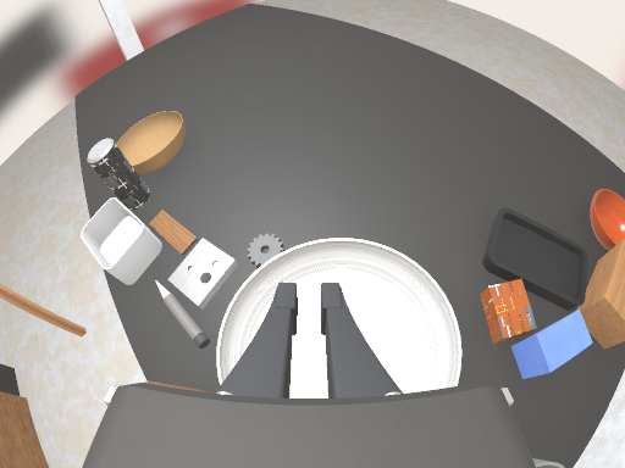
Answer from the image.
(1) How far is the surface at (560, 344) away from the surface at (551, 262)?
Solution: approximately 14.3 cm
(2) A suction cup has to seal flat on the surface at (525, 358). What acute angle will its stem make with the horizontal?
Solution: approximately 0 degrees
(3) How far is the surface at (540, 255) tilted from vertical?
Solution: approximately 90 degrees
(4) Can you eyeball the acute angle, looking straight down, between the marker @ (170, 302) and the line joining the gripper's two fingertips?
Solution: approximately 43 degrees
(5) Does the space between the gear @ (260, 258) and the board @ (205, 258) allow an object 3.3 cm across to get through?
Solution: no
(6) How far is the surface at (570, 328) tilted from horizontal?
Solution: approximately 0 degrees
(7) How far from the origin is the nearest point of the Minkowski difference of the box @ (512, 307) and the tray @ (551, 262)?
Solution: approximately 0.6 cm
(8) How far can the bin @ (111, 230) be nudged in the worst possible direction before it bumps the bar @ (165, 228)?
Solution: approximately 0.7 cm
